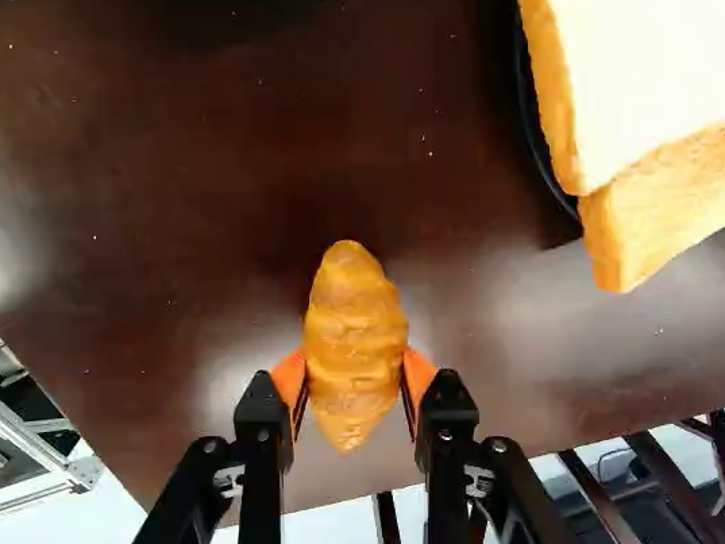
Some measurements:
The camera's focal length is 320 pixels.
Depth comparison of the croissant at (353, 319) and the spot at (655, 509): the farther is the spot at (655, 509).
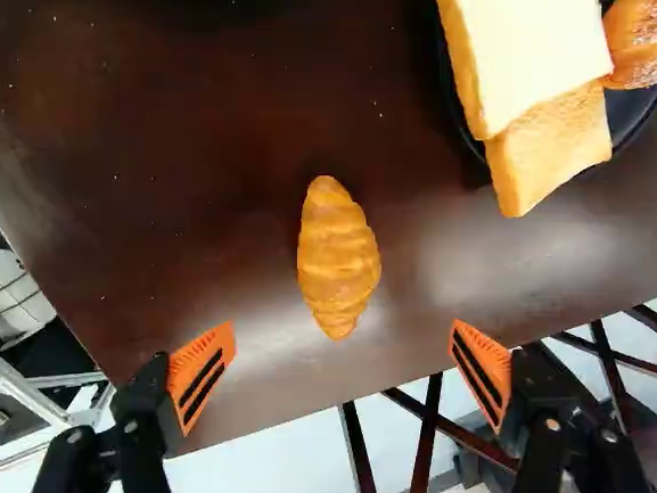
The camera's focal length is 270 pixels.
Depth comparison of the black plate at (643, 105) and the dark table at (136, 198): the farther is the black plate.
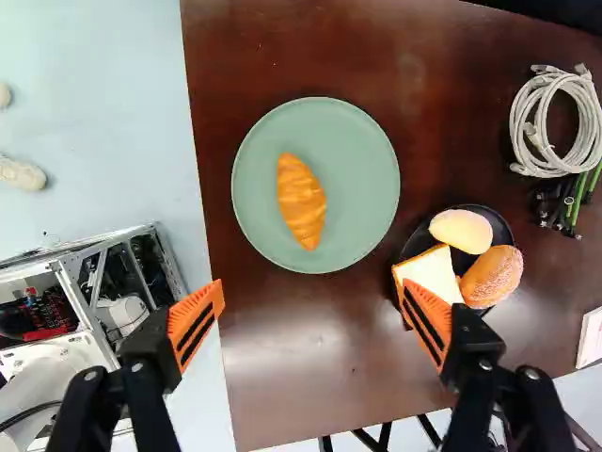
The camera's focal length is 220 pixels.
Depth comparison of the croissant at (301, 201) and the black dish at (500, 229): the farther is the black dish.
